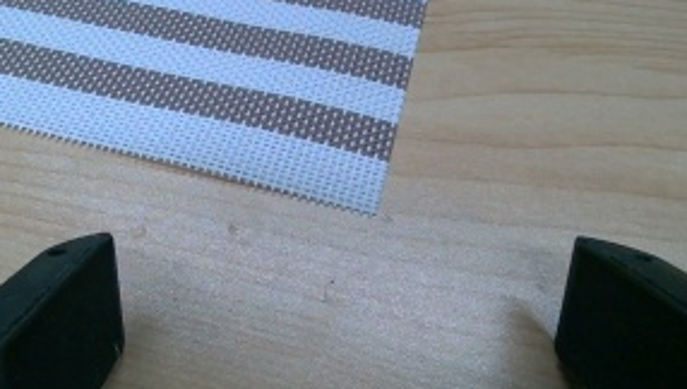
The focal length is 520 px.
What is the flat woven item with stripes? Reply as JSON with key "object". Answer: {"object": "placemat"}
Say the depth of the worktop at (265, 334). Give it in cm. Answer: 10.1 cm.
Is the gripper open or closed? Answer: Open
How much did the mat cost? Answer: Can't tell from the photo
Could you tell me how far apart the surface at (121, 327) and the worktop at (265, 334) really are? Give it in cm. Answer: 2.8 cm.
